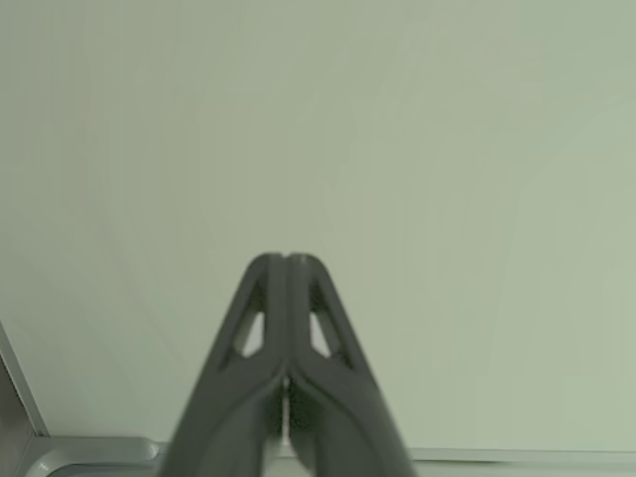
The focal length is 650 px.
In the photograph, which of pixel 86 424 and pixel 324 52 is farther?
pixel 86 424

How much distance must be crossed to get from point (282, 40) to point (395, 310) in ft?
1.10

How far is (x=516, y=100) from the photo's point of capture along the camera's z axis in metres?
0.58

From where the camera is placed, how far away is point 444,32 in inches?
21.65

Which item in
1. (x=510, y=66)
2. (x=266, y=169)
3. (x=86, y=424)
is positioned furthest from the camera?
(x=86, y=424)

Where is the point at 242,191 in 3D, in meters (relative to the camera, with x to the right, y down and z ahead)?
(-0.076, -0.050, 0.660)

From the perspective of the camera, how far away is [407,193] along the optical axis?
0.65 metres

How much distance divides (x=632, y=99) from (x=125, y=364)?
0.64 metres

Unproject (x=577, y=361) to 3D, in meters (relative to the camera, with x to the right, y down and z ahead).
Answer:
(0.303, 0.143, 0.771)

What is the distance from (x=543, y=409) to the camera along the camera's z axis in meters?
0.83

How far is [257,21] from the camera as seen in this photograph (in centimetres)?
55.6

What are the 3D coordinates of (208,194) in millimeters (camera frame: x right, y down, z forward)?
(-112, -47, 664)

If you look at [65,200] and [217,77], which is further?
[65,200]

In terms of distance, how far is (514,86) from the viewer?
1.880ft

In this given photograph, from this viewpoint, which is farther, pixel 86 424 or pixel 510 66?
pixel 86 424

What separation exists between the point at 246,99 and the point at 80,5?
16.8 centimetres

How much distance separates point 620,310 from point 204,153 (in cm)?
47.4

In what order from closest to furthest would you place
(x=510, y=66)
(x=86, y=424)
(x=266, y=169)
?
(x=510, y=66)
(x=266, y=169)
(x=86, y=424)

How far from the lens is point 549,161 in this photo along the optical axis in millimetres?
614

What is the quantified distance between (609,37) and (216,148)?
1.172ft

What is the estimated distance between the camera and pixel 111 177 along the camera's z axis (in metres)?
0.65

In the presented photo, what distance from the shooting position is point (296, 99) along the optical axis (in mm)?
597

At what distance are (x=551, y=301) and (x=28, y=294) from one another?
60.3cm
